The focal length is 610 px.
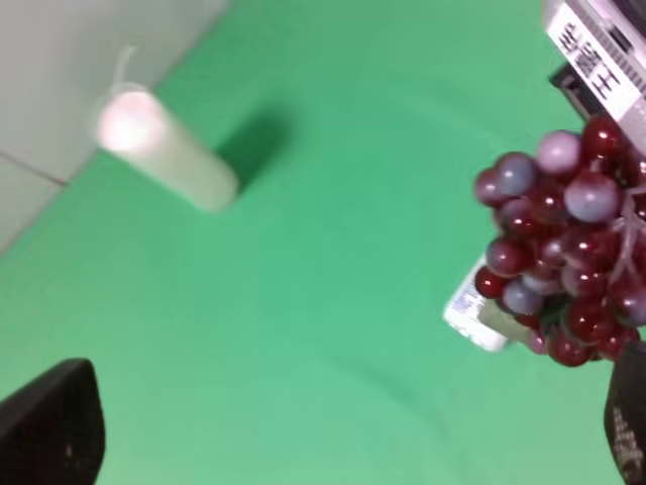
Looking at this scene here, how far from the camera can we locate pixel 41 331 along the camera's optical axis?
0.562 m

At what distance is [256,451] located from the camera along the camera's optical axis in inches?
19.90

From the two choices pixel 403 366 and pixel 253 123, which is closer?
pixel 403 366

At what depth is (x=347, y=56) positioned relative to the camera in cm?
55.7

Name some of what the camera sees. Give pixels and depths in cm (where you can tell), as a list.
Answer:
- candle [167, 154]: 45.5 cm
- bottle [474, 316]

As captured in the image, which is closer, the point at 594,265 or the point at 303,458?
the point at 594,265

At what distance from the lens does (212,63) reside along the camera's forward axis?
1.911 feet

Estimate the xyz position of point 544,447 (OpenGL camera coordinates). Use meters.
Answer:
(0.167, -0.156, -0.466)

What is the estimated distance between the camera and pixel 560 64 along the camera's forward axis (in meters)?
0.521

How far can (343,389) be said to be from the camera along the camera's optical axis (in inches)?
19.76

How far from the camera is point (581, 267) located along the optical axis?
25.4 cm

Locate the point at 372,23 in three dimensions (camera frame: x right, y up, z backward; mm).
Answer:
(46, 195, -558)

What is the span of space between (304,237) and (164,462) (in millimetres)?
221

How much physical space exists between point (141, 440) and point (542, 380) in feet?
1.088

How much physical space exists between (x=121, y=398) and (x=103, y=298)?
9.0 cm

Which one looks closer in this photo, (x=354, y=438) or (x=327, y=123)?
(x=354, y=438)

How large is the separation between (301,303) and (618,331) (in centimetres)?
29.7

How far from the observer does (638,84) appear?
21.7 cm
